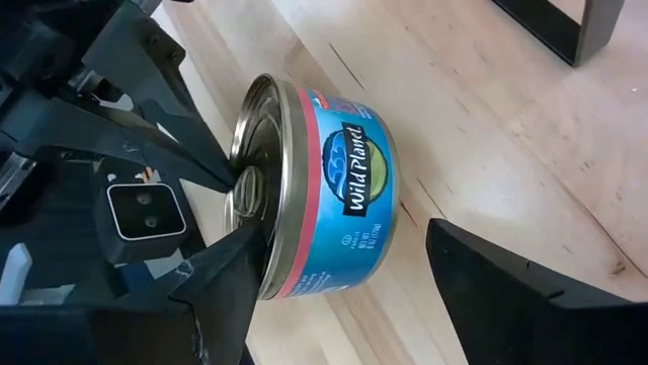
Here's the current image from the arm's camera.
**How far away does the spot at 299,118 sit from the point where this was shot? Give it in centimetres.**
Somewhere near 10.5 cm.

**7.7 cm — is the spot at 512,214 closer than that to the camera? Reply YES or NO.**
NO.

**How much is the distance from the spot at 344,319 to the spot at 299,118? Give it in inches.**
I'd say 4.3 in.

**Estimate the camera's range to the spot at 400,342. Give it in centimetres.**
14.7 cm or so.

